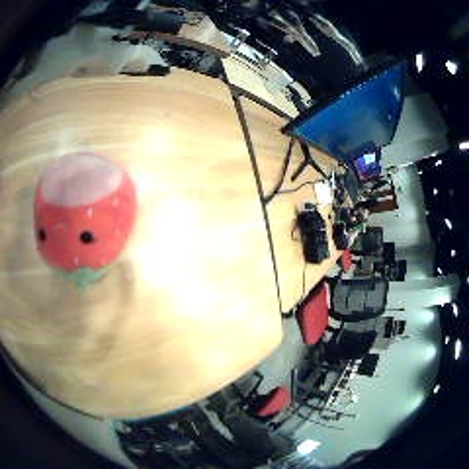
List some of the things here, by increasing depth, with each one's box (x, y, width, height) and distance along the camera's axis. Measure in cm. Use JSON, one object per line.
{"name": "black electronic device", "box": [297, 203, 31, 61], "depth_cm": 45.8}
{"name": "red chair", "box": [297, 281, 33, 65], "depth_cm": 90.8}
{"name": "red chair", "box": [340, 250, 12, 22], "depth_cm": 161.1}

